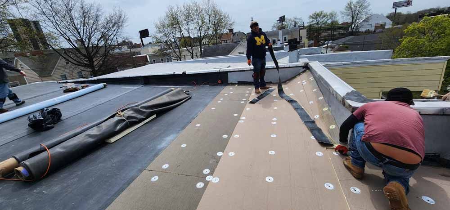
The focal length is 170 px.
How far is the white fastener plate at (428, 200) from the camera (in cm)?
105.7
